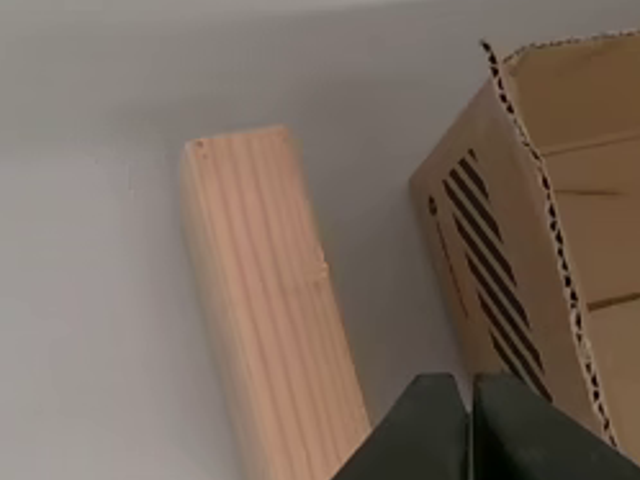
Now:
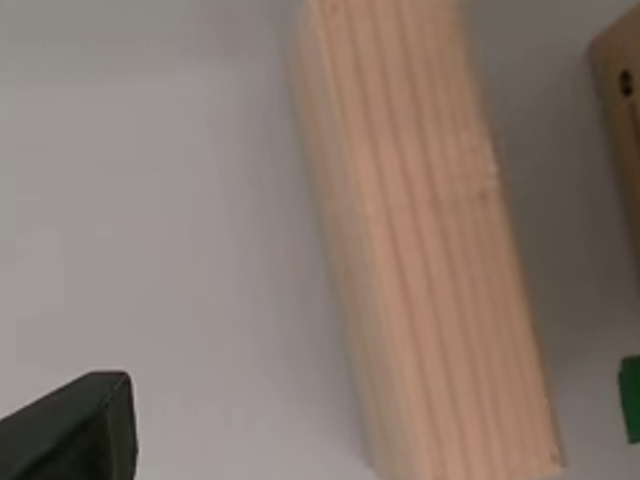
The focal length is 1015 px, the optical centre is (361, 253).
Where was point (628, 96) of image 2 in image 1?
[434, 214]
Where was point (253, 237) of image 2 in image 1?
[154, 334]
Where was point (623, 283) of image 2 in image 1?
[445, 359]
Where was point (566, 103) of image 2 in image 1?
[394, 225]
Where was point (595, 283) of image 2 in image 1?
[423, 360]
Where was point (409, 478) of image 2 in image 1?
out of view
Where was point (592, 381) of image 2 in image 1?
hidden
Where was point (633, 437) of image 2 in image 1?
hidden
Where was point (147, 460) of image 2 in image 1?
out of view
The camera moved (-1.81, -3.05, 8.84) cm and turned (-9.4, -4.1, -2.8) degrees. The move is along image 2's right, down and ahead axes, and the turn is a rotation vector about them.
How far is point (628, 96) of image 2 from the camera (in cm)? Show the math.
Same point in image 1: (434, 214)
Lens distortion: small
Corrected for the turn = (434, 214) rotated by (9.4, 4.1, 2.8) degrees = (516, 49)
Shift in x = 516 − 628 = -112 px
Pixels from centre = 516 − 361 = 155 px
Depth = (focal length × move right − pixels from centre × move ahead) ÷ shift = (1015 × (-1.81) − 155 × 8.84) ÷ (-112) = (-1837.15 − 1370.2) ÷ (-112) = -3207.35 ÷ (-112) = 28.6 cm
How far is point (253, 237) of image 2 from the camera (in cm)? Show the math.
Same point in image 1: (154, 334)
Lens distortion: small
Corrected for the turn = (154, 334) rotated by (9.4, 4.1, 2.8) degrees = (229, 159)
Shift in y = 159 − 237 = -78 px
Pixels from centre = 159 − 253 = -94 px
Depth = (focal length × move down − pixels from centre × move ahead) ÷ shift = (1015 × (-3.05) − (-94) × 8.84) ÷ (-78) = (-3095.75 − (-830.96)) ÷ (-78) = -2264.79 ÷ (-78) = 29.0 cm
